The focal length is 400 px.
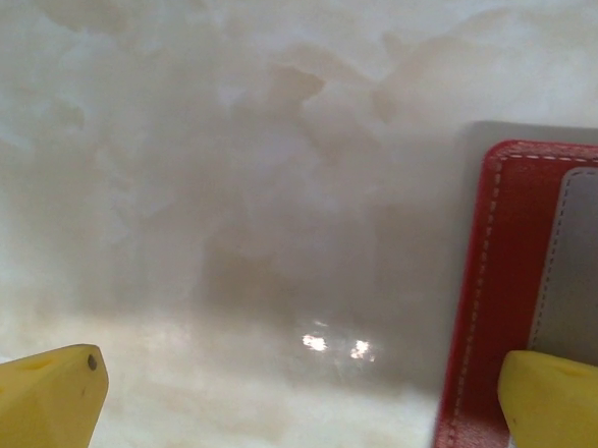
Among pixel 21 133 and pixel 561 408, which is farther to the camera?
pixel 21 133

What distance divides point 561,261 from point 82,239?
130mm

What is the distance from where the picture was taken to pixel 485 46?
0.087m

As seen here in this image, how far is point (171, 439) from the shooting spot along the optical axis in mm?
127

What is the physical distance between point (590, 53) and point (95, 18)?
4.72 inches

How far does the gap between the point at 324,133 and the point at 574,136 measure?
2.16 inches

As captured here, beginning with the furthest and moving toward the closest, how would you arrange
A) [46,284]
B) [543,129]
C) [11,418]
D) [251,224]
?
[46,284] > [251,224] > [543,129] > [11,418]

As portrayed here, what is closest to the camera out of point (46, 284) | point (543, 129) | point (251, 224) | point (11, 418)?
point (11, 418)

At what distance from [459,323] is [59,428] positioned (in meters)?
0.091

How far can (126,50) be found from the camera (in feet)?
0.349

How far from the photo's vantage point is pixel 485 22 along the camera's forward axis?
3.37 inches

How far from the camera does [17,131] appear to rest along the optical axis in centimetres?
12.0

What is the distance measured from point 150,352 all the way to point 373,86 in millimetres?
100

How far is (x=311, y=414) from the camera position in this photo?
11.4 centimetres

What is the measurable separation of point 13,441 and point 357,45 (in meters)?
0.103

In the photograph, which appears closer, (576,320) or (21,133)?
(576,320)

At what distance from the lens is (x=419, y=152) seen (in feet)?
0.308

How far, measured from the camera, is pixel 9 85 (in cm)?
11.7

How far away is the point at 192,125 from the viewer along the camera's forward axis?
10.6 cm

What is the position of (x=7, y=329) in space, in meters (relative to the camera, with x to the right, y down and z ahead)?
(-0.100, 0.036, 0.135)

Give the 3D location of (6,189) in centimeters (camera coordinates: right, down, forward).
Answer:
(-9.2, -1.1, 12.5)

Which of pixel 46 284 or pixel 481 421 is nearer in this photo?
pixel 481 421

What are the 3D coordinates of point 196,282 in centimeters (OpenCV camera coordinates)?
(-2.9, 1.7, 11.5)
